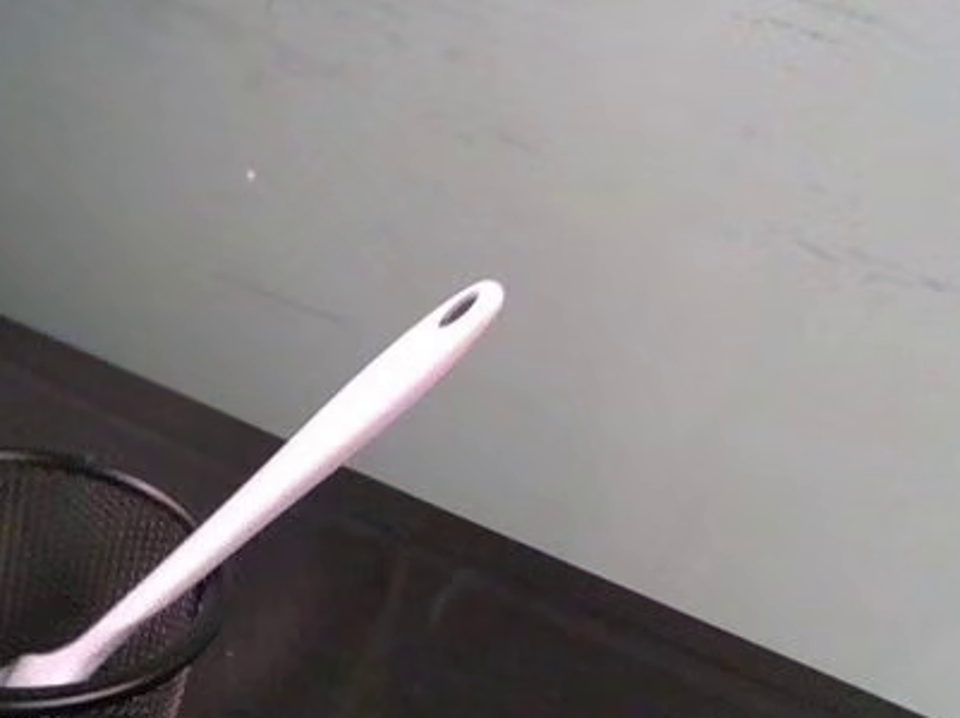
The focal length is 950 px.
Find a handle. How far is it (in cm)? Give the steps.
Pixel: (396, 381)
Opposite edges: (62, 665), (500, 290)
Size in the image = √((500 − 62)² + (665 − 290)²) = 577 px
Actual size ≈ 13.1 cm
Depth = focal length × actual size ÷ size in the image = 950 × 13.1 ÷ 577 = 21.6 cm
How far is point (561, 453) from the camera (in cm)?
77.0
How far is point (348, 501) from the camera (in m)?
0.447
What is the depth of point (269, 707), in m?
0.330
